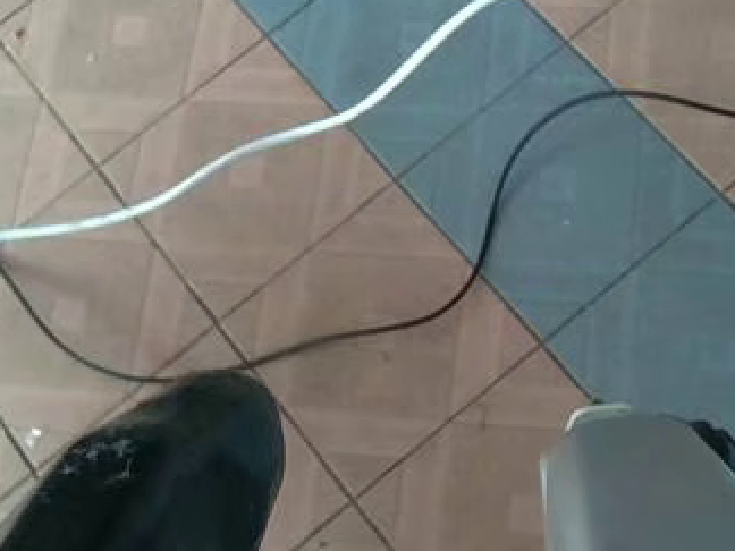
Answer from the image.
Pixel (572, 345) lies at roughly 29.1 in from the camera.
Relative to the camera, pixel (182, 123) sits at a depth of 35.4 in.
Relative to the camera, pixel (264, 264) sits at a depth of 32.8 in.
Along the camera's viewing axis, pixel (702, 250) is 29.1 in out.
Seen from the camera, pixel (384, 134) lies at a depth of 33.4 in.
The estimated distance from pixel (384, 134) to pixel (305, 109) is 3.2 in.
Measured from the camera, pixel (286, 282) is 32.4 in away.
